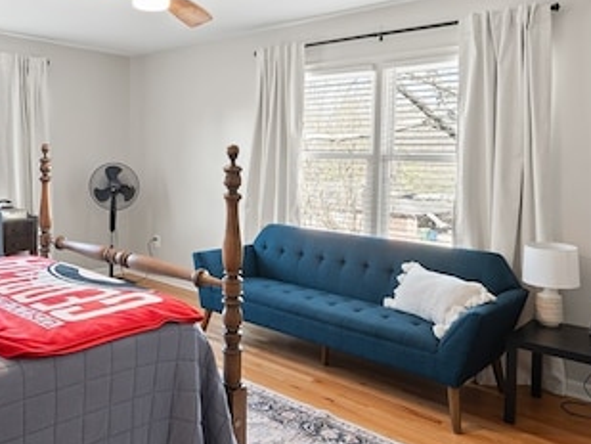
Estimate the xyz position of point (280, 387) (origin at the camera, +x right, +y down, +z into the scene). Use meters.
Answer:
(-0.12, 0.94, 3.25)

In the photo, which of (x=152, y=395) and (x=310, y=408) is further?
(x=310, y=408)

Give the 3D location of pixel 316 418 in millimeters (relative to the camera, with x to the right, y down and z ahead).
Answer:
(78, 985, 2909)

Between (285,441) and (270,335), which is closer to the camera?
(285,441)

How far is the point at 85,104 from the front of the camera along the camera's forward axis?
5.02m

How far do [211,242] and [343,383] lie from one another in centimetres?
207

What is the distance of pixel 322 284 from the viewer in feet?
12.6

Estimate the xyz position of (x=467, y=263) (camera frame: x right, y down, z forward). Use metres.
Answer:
(0.95, 0.22, 3.41)

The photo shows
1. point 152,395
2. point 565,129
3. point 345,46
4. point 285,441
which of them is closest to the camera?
point 152,395

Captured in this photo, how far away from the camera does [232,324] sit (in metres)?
2.11

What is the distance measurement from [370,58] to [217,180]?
1722 millimetres

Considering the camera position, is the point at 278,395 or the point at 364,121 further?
the point at 364,121

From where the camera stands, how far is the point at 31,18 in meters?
3.79

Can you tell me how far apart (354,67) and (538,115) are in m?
1.28

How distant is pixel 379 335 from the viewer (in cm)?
311

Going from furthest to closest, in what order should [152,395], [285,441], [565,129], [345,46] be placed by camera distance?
[345,46] → [565,129] → [285,441] → [152,395]

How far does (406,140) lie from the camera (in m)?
3.94

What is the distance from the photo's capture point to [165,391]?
181 cm

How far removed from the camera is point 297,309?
135 inches

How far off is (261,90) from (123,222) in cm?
224

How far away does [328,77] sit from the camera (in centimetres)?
420

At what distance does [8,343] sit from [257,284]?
2401 mm

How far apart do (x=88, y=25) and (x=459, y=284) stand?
3303 millimetres
